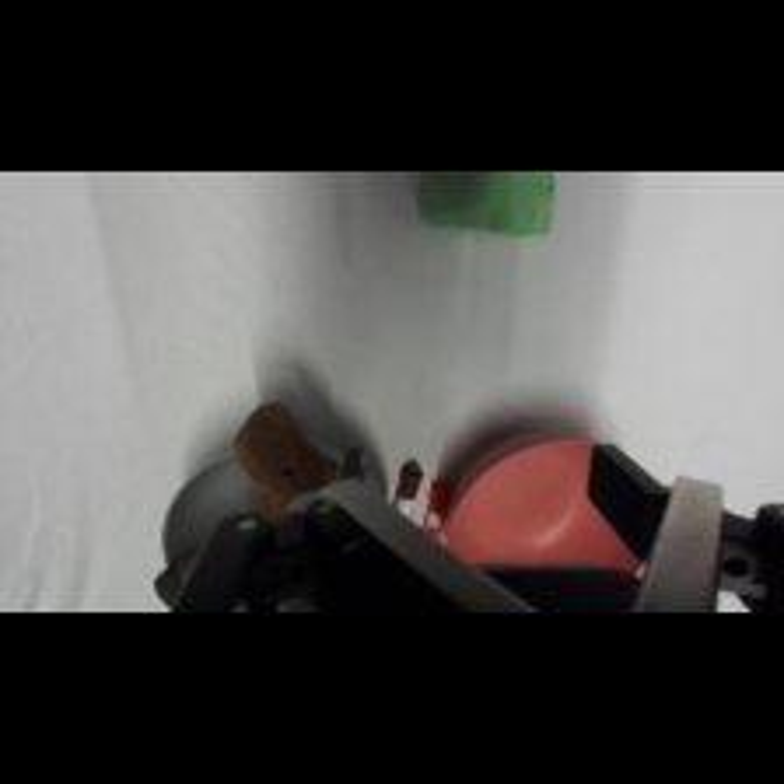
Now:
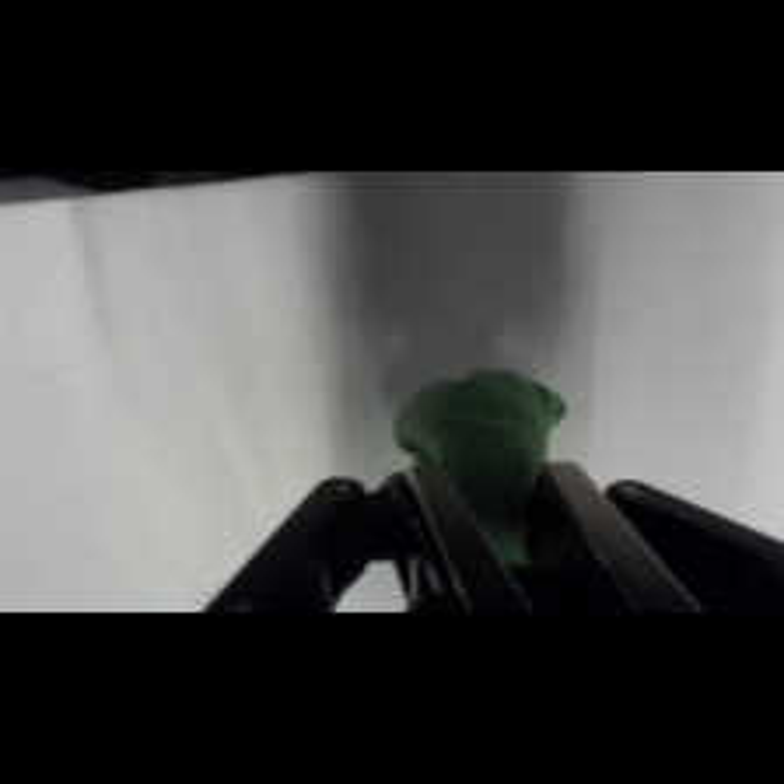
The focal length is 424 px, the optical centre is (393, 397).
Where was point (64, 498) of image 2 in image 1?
[155, 227]
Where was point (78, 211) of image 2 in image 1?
out of view
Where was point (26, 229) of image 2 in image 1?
out of view
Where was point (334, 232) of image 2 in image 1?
out of view
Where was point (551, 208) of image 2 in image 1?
out of view
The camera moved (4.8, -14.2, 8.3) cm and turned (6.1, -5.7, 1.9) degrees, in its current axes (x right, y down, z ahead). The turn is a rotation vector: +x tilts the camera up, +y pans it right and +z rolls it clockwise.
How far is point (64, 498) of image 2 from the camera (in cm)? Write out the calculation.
Same point in image 1: (155, 227)
Lens distortion: small
With the camera's turn undone = (155, 227) rotated by (-6.1, 5.7, -1.9) degrees = (210, 291)
Disparity in y = 291 − 498 = -207 px
Pixels from centre = 291 − 397 = -106 px
Depth = (focal length × move down − pixels from centre × move ahead) ÷ disparity = (424 × (-14.2) − (-106) × 8.3) ÷ (-207) = (-6020.8 − (-879.8)) ÷ (-207) = -5141 ÷ (-207) = 24.8 cm
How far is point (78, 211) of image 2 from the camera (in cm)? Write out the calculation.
Same point in image 1: out of view, so can't triangulate
Estimated depth ≈ 20.7 cm
